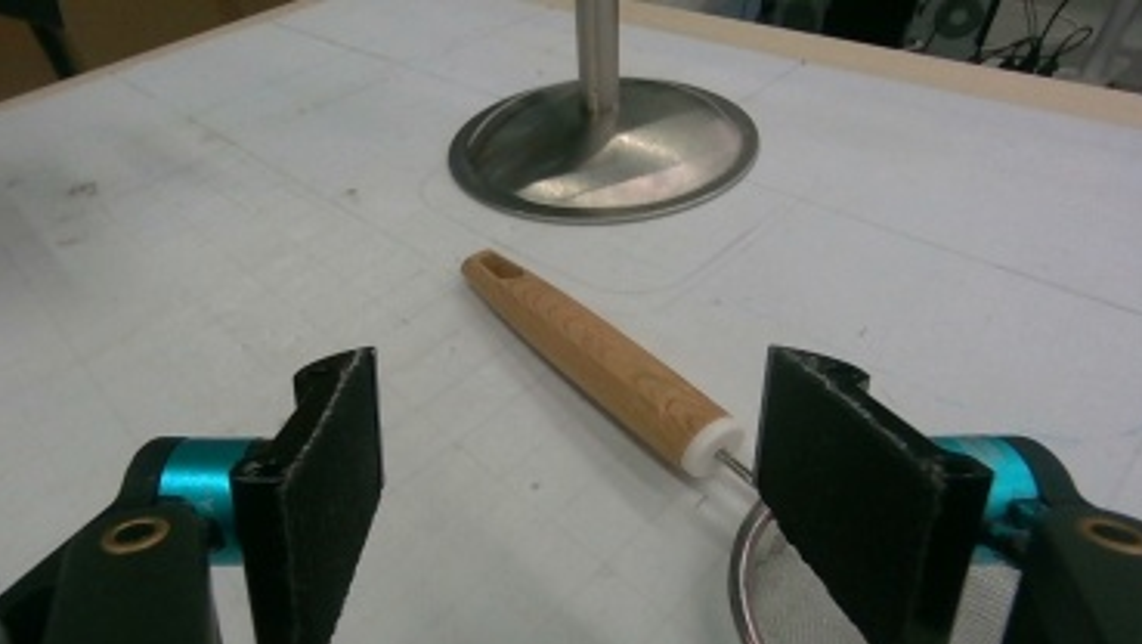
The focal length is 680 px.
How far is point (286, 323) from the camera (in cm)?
25.3
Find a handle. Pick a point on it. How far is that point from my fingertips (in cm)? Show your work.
Where the fingertips would meet: at (553, 410), depth ≈ 11.2 cm
Handle: at (648, 397), depth ≈ 18.2 cm
Ahead = object depth − fingertip depth = 18.2 − 11.2 = 7.0 cm
Right of the fingertips ≈ 3.1 cm
Down from the fingertips ≈ 0.1 cm
Distance = √(ahead² + right² + down²) = √(7.0² + 3.1² + 0.1²) = 7.7 cm
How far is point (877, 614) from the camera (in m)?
0.073
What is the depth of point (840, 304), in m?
0.227
